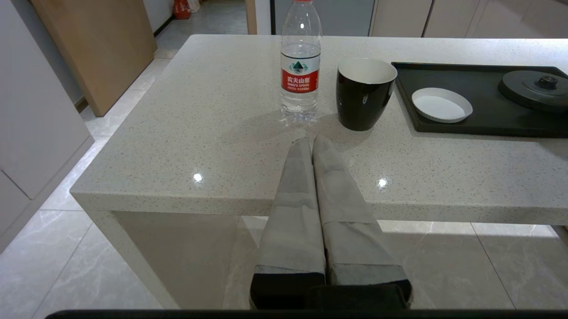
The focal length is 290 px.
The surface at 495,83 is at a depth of 60 centimetres.
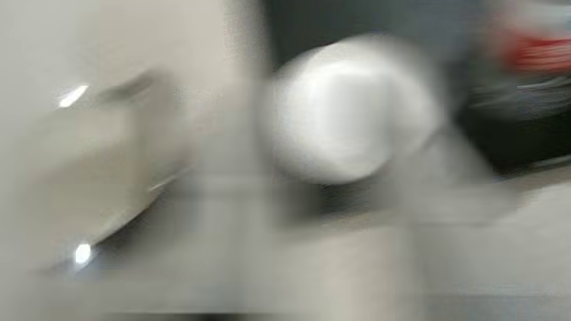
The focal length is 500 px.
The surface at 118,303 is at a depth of 33 centimetres.
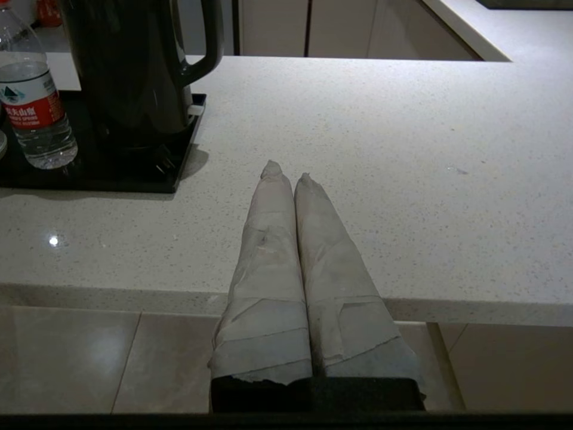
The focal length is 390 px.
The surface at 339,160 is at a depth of 51 centimetres.
